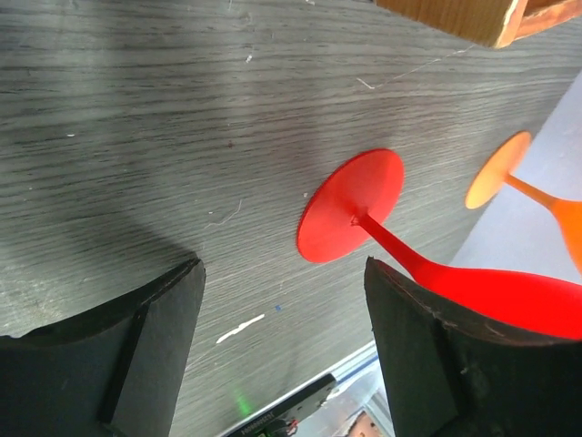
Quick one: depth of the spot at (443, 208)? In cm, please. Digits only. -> 28.2
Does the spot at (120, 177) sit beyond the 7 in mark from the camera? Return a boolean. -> False
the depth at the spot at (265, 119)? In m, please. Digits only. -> 0.125
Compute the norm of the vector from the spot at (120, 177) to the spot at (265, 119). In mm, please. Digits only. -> 52
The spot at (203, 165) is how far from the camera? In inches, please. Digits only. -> 4.8
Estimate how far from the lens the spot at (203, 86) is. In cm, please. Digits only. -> 10.4
